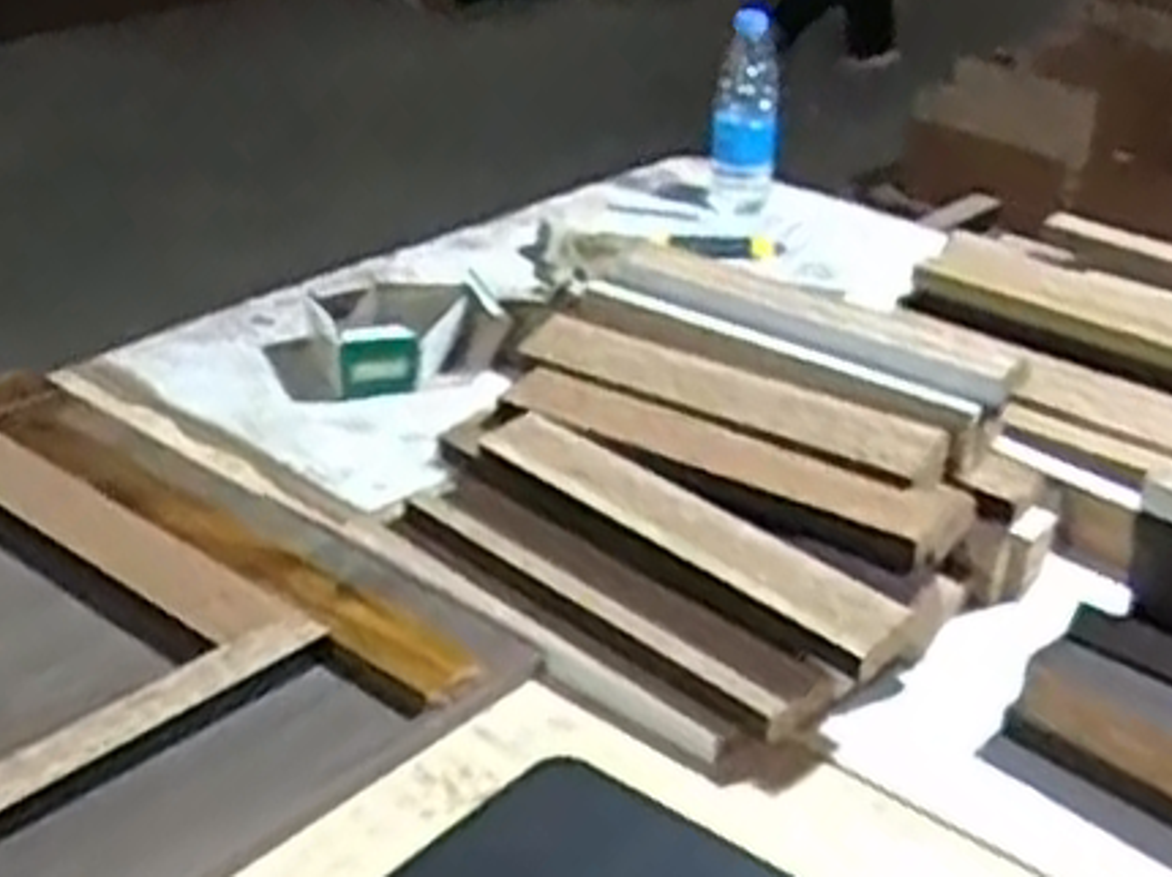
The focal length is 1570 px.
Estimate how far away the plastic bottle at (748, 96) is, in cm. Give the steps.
Opposite edges: (752, 2), (741, 214)
Real size ≈ 22.8 cm
Apparent size = sqrt((752 - 741)^2 + (214 - 2)^2) = 212 px
Depth = focal length * real size / apparent size = 1570 * 22.8 / 212 = 168.8 cm
